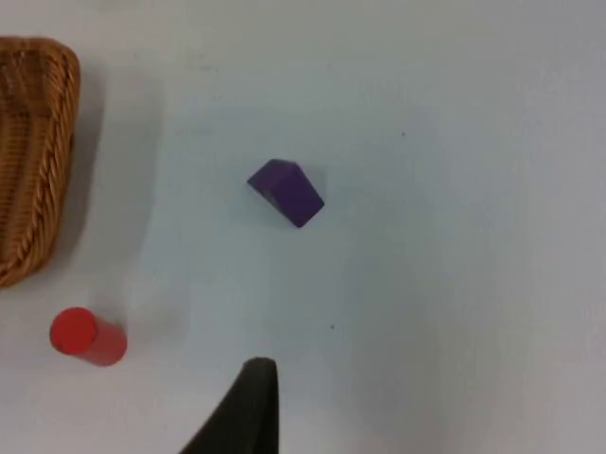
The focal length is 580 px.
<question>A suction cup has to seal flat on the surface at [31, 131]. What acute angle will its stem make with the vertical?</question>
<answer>Around 1 degree.</answer>
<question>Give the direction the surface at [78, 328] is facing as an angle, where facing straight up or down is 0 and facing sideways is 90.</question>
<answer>Around 1 degree.</answer>
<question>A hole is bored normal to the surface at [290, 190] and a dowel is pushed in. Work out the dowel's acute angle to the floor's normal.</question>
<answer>Around 56 degrees.</answer>
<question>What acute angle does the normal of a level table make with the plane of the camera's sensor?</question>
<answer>Around 66 degrees.</answer>
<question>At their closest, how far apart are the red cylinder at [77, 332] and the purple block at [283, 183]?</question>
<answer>Around 0.135 m.</answer>
